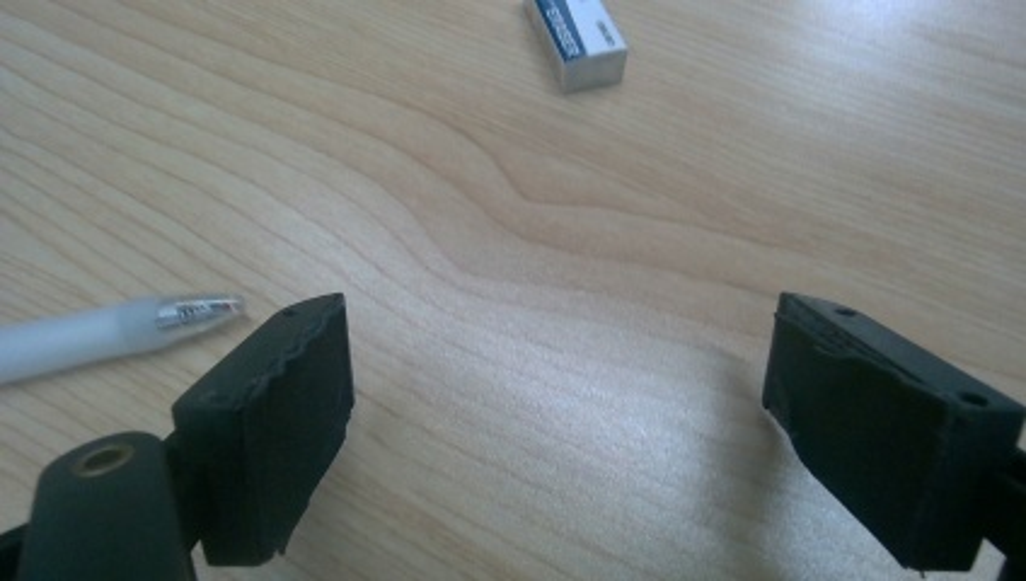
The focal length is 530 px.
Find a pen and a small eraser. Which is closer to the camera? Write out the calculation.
Pen: pixel (47, 344), depth ≈ 11.0 cm
Small eraser: pixel (574, 27), depth ≈ 14.3 cm
Depths: 11.0 < 14.3
Answer: pen
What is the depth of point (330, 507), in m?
0.100
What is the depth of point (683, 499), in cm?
9.9
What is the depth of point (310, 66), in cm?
15.7
